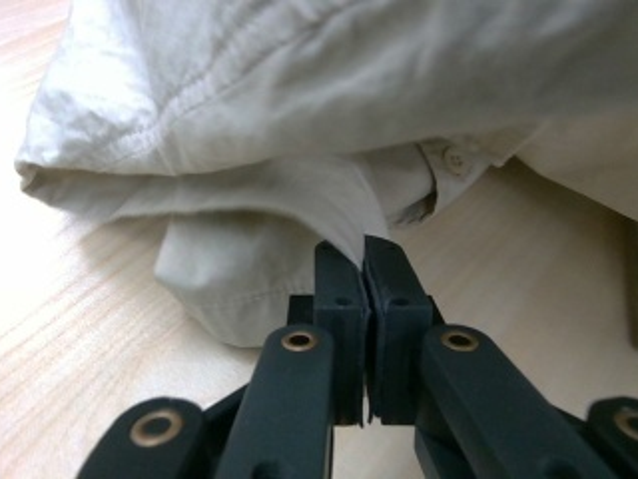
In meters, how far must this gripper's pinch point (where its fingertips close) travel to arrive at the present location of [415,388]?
0.041

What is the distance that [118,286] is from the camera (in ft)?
0.494

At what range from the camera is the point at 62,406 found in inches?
5.01

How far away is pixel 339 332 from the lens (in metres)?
0.077

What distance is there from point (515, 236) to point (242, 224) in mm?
106

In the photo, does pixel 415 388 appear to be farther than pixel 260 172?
No

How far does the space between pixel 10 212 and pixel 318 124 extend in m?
0.150

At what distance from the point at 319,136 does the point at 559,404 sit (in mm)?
107

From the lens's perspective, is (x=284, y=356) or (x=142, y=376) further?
(x=142, y=376)

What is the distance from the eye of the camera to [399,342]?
77 millimetres

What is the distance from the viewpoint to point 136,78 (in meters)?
0.119

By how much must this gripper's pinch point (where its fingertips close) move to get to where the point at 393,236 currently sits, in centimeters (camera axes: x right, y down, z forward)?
(1.8, -0.9, 5.0)

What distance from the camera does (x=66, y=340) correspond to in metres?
0.139

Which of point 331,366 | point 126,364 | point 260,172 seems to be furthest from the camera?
point 126,364

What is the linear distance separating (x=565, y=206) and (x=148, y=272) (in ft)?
0.534

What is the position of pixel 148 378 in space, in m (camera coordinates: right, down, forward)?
(-0.052, 0.042, 0.132)

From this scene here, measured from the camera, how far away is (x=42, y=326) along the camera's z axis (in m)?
0.142

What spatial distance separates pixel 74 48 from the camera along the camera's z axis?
14.0cm

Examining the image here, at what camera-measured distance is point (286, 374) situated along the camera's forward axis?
0.205 feet

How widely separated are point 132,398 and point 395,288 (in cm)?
9.2

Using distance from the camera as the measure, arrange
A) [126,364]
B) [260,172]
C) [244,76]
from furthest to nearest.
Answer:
[126,364]
[260,172]
[244,76]

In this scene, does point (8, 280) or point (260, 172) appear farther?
point (8, 280)

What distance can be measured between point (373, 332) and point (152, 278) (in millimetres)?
99

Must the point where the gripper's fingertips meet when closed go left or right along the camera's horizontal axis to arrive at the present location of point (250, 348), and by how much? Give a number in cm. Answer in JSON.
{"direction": "left", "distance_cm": 3.0}

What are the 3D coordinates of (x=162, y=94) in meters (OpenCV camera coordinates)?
(-0.037, -0.034, 0.102)

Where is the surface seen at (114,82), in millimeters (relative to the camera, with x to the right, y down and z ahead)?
(-58, -44, 122)

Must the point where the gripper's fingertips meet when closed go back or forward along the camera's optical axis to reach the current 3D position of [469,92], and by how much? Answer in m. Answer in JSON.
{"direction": "back", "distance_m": 0.037}
